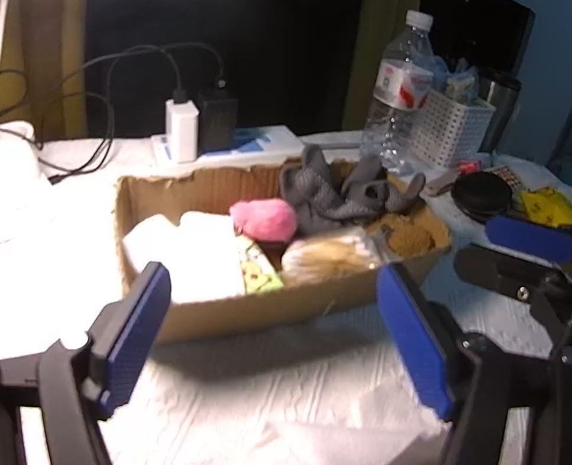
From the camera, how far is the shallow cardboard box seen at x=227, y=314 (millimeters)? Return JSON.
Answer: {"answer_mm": 227}
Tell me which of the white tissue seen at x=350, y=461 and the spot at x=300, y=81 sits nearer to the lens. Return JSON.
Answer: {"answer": "white tissue seen at x=350, y=461"}
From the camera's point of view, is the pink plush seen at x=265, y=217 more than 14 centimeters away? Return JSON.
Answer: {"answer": true}
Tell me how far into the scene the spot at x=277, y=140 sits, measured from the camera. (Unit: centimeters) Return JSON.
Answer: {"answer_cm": 46.2}
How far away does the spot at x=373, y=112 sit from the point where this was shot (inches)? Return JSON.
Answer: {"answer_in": 17.4}
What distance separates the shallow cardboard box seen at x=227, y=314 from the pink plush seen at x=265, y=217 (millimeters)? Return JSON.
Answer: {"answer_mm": 87}
